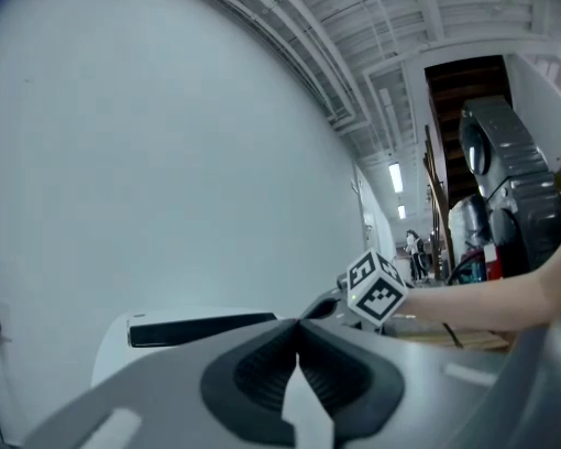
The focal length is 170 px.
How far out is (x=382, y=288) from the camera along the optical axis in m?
0.180

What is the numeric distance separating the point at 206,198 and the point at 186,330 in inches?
17.79

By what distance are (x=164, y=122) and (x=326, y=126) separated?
194.3 centimetres

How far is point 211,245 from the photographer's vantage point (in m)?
0.551

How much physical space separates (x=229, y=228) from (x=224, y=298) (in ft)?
0.846

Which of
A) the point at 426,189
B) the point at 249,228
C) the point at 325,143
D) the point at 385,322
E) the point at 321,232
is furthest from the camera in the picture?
the point at 426,189

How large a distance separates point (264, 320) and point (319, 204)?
3.395ft

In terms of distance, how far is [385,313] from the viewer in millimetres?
181

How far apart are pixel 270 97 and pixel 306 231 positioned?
1.004 m

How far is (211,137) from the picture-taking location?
640 mm

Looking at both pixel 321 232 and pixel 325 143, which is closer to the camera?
pixel 321 232

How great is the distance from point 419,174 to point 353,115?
250.5 centimetres

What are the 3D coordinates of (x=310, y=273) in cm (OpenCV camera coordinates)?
(18.1, 29.5, 95.7)

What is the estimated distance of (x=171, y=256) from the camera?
1.456 feet

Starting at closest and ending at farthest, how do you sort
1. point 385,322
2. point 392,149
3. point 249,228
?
point 385,322 → point 249,228 → point 392,149

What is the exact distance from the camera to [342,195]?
68.07 inches

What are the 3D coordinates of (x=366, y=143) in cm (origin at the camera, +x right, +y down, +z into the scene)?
(151.0, -147.6, 260.5)

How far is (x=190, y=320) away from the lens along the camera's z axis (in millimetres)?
254

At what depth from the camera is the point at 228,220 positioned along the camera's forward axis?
625 millimetres

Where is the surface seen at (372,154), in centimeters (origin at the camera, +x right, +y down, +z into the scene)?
(170.0, -135.0, 275.8)

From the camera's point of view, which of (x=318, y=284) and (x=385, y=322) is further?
(x=318, y=284)

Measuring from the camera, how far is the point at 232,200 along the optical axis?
2.168ft

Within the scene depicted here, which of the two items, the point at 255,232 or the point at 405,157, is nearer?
the point at 255,232
